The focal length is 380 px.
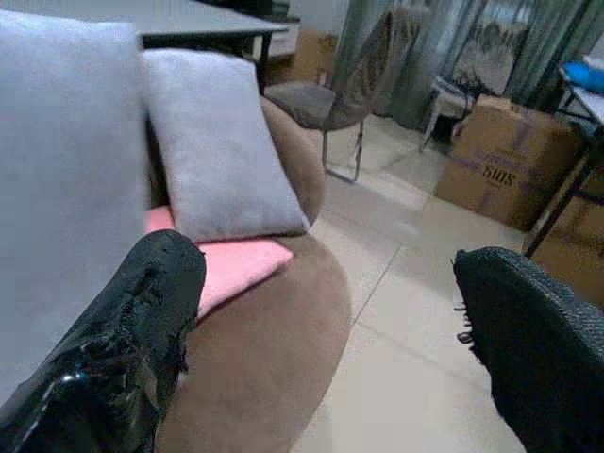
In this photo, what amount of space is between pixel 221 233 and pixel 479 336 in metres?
0.583

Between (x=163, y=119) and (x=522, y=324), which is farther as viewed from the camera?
(x=163, y=119)

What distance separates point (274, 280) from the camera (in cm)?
74.5

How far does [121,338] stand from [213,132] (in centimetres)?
64.2

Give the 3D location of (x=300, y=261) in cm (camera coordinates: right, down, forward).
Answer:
(0.0, 8.2, 82.4)

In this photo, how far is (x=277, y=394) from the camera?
58.4 cm

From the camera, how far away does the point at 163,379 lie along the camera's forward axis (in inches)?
2.80

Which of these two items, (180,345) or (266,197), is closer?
(180,345)

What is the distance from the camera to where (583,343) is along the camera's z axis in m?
0.064

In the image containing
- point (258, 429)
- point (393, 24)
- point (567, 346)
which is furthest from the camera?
point (393, 24)

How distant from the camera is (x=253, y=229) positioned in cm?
67.0

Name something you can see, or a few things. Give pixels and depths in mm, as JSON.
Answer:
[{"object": "pink cloth", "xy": [236, 264], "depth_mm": 644}]

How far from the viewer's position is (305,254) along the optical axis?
85.7 centimetres

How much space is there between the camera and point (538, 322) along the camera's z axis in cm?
7.2

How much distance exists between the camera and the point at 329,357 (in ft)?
2.211

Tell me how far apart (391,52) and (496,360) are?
150.2cm

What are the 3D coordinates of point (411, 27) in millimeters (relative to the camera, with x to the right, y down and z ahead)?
(403, -715, 1397)

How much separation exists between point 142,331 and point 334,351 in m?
0.664
